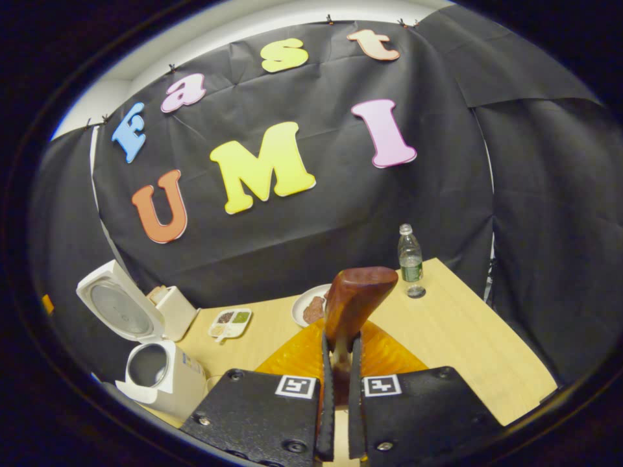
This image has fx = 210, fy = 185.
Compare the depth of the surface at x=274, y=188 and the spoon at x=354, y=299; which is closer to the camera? spoon at x=354, y=299
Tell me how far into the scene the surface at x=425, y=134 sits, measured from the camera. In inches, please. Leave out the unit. 24.7
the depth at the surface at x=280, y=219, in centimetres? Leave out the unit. 73.7
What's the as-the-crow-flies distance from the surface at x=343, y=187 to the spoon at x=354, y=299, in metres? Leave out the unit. 0.653
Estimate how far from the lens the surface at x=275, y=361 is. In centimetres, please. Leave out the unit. 8.5
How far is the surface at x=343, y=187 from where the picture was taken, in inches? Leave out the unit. 27.4
